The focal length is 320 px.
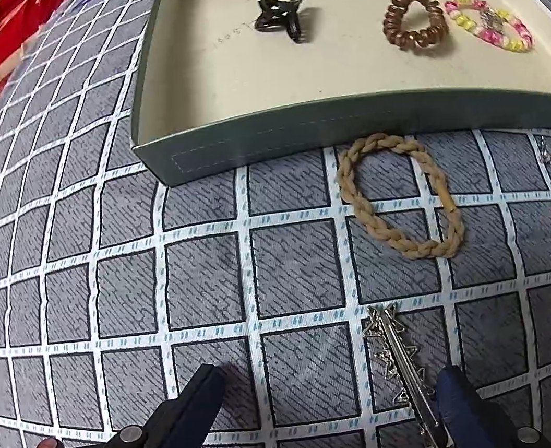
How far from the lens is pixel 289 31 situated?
0.544 feet

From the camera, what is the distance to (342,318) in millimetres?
117

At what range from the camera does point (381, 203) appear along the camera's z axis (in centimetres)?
13.1

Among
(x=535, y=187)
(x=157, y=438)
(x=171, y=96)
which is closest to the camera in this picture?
(x=157, y=438)

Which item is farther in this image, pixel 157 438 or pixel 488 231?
pixel 488 231

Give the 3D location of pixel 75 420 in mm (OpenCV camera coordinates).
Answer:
(-105, 88, 115)

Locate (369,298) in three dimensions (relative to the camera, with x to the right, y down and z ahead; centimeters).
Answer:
(3.6, 2.8, 11.8)

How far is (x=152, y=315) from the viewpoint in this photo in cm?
12.7

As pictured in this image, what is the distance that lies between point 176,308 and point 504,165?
0.552ft

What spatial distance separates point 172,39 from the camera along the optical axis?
0.182m

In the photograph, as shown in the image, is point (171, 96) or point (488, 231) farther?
point (171, 96)

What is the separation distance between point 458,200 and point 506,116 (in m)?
0.058

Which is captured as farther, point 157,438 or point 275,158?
point 275,158

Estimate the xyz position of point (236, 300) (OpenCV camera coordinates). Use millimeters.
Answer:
(-16, 29, 124)

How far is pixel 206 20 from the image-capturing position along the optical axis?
0.192 m

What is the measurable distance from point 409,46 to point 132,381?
0.739 ft

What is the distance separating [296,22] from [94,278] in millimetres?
173

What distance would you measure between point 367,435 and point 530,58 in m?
0.261

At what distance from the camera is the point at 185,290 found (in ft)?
0.422

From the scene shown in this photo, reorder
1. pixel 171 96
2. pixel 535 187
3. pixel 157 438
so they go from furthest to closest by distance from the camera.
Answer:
1. pixel 171 96
2. pixel 535 187
3. pixel 157 438

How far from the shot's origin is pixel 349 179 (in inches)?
5.11

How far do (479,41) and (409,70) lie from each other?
0.246 ft

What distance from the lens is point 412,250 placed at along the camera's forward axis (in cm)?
11.9
